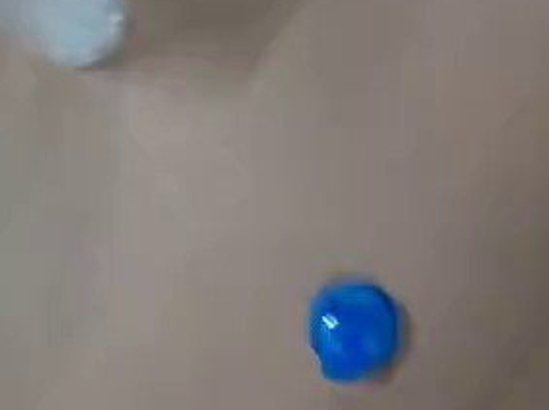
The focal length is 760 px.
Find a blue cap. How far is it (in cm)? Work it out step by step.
Location: (356, 328)
Edges: (359, 278), (359, 383)
Size in pixels = 383 − 278 = 105 px
Actual size ≈ 7.1 cm
Depth = focal length × actual size / size in pixels = 760 × 7.1 / 105 = 51.4 cm
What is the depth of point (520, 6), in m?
0.504
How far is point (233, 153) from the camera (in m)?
0.568
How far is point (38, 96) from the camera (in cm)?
62.9
